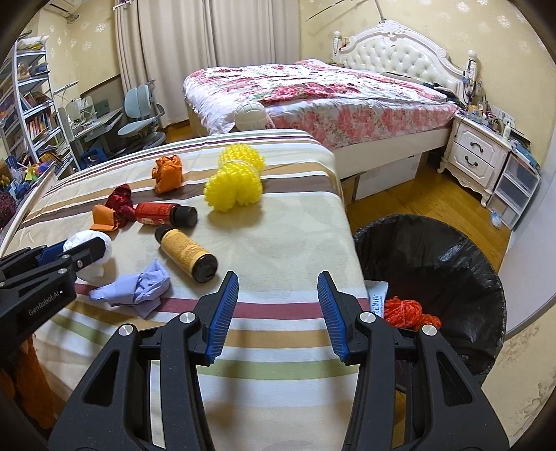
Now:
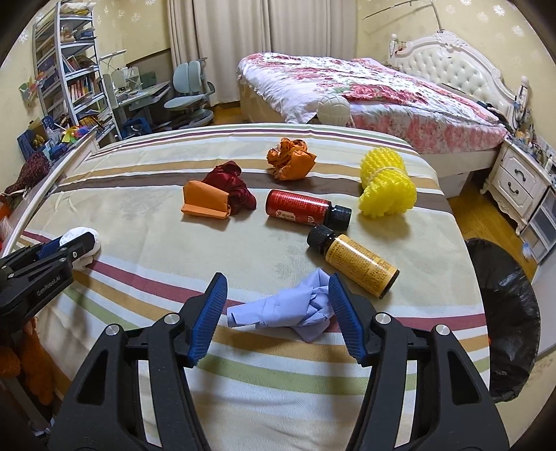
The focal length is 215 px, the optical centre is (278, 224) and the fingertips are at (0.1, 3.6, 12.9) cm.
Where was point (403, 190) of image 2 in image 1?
[242, 179]
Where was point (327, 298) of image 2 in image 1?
[148, 280]
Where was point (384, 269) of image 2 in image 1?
[192, 254]
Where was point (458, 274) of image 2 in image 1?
[321, 256]
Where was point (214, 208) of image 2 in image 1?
[107, 224]
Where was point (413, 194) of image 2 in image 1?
[256, 181]
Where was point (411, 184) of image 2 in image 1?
[253, 172]
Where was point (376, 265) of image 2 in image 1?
[186, 251]
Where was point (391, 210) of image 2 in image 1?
[241, 201]
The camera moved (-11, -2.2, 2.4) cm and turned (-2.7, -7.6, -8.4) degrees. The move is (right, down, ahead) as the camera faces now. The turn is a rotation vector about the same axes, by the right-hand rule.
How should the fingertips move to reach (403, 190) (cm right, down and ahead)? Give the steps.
Match in image 1: (242, 179)
Lens distortion: too large to triangulate
Depth by eye ~ 15.7 cm
Right of the camera ~ 10.5 cm
Down from the camera ~ -2.8 cm
From the fingertips = (right, down, depth) - fingertips = (10.5, -2.8, 15.7) - (0.1, 3.6, 12.9) = (10.4, -6.4, 2.8) cm
Between the fingers? no
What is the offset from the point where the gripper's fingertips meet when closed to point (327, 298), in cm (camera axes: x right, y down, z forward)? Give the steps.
Match in image 1: (148, 280)
Lens distortion: too large to triangulate
Depth by eye ~ 12.2 cm
Right of the camera ~ 3.0 cm
Down from the camera ~ 4.5 cm
From the fingertips = (right, down, depth) - fingertips = (3.0, 4.5, 12.2) - (0.1, 3.6, 12.9) = (2.9, 0.9, -0.7) cm
Between the fingers? maybe
